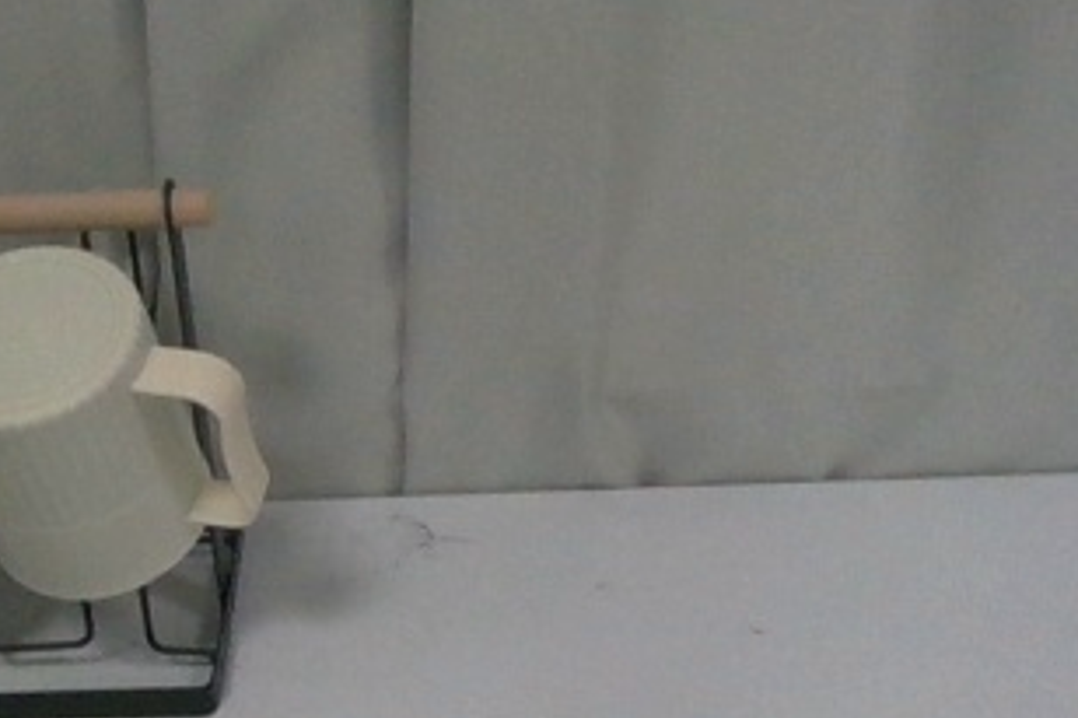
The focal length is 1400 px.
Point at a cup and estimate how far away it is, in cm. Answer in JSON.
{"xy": [50, 397], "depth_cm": 41.1}
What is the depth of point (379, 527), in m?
0.62
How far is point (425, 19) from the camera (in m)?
0.50
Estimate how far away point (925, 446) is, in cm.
64.7
